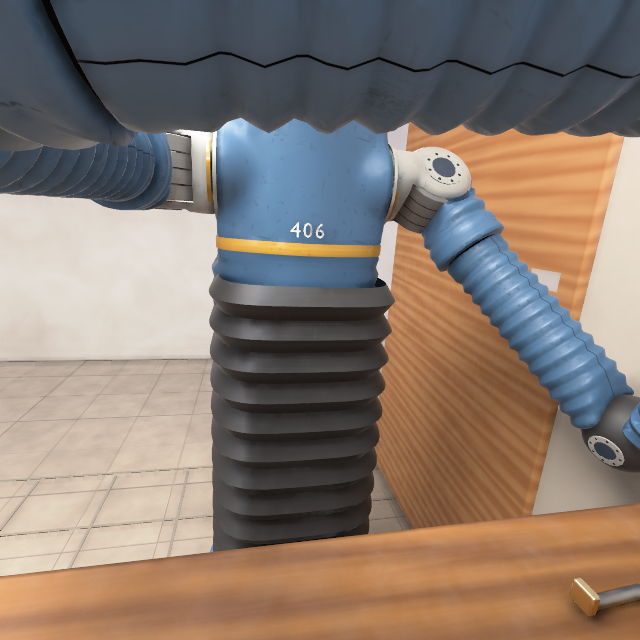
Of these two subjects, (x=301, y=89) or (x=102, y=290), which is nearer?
(x=301, y=89)

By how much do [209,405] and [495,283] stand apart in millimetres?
1998

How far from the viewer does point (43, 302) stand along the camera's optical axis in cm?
263.3

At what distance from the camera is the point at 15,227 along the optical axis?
97.69 inches

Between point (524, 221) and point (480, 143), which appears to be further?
point (480, 143)

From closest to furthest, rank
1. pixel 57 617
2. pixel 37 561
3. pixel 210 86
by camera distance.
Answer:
pixel 210 86, pixel 57 617, pixel 37 561

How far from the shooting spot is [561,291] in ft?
2.441

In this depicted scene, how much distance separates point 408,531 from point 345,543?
7.8 cm

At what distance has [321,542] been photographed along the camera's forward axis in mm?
400

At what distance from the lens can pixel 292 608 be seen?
330 millimetres

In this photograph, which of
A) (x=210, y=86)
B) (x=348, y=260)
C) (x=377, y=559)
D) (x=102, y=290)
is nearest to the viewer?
(x=210, y=86)

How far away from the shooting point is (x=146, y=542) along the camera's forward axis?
4.218 feet

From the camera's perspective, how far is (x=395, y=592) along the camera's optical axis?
1.148ft

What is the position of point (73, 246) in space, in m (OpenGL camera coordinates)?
(-1.739, 0.519, -2.577)

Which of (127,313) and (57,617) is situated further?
(127,313)

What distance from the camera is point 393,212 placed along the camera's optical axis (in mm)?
698

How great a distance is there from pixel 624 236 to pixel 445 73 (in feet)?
2.379

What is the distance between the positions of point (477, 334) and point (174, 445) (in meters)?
1.549

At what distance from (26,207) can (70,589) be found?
293.4 cm

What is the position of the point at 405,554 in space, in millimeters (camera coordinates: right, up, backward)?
(92, -251, -391)

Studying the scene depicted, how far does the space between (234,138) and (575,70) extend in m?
0.570

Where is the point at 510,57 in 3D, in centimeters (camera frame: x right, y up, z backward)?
(5.1, 7.0, -9.7)

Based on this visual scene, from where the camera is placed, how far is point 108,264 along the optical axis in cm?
265.0
